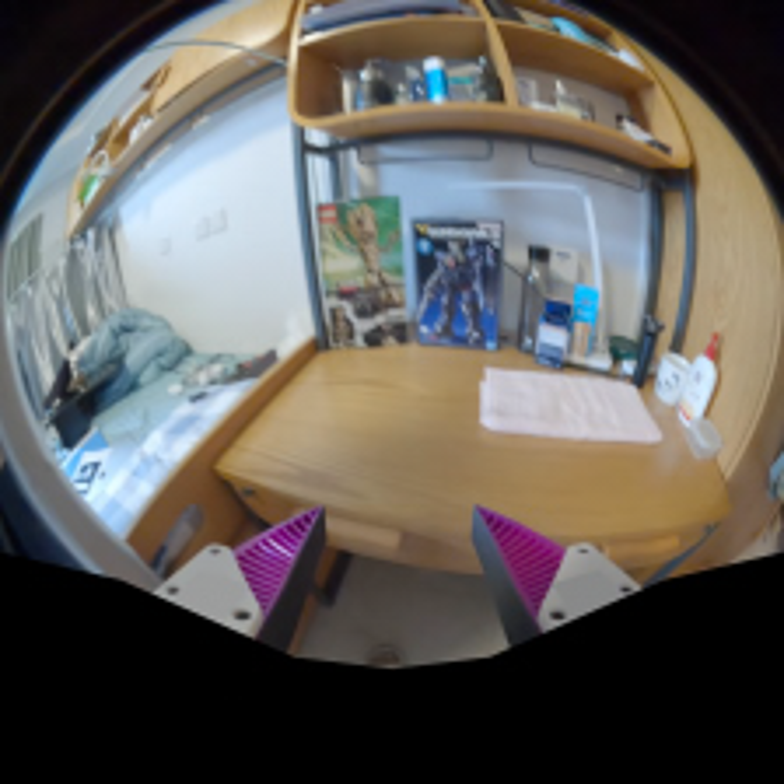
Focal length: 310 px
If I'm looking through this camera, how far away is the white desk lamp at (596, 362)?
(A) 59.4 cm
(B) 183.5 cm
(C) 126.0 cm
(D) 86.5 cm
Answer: (A) 59.4 cm
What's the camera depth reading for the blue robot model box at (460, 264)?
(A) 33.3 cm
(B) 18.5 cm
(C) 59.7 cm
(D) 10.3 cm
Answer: (C) 59.7 cm
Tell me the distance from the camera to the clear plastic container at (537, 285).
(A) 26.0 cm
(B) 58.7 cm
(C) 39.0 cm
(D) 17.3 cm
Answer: (B) 58.7 cm
